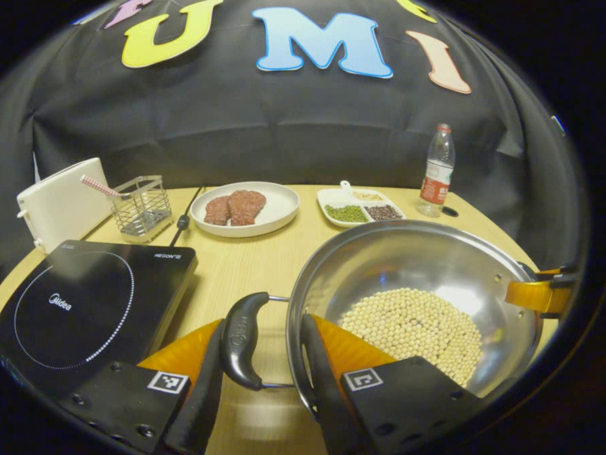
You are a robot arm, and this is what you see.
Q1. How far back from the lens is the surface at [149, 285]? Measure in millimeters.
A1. About 178 millimeters

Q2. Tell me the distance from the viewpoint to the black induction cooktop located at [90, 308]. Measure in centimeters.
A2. About 12.5 centimeters

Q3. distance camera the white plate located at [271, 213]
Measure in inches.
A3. About 17.5 inches

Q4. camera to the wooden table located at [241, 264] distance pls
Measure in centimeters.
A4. About 30.9 centimeters

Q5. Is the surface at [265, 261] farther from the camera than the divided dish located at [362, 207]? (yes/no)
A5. No

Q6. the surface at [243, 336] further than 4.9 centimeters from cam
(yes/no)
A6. Yes

